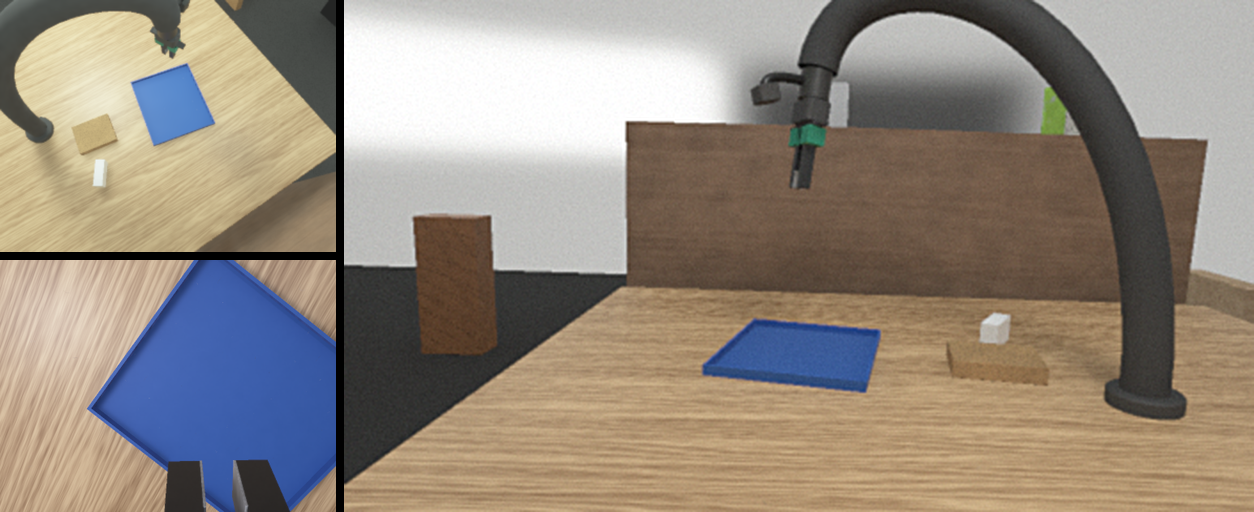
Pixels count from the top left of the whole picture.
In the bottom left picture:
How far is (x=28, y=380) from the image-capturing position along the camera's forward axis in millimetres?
393

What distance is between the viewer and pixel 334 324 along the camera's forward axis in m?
0.332

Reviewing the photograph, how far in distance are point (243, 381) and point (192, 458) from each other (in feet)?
0.351

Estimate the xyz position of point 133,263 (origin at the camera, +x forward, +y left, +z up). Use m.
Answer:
(0.353, 0.036, 0.131)

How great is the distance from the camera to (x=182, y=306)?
1.145ft

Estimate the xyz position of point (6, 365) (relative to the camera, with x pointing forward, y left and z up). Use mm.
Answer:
(394, 191, 25)

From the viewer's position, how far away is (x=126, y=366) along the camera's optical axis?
36.9 centimetres

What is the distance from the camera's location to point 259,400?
35.2 cm

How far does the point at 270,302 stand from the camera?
335 mm

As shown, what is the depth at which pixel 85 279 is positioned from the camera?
363mm

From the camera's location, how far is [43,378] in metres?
0.389
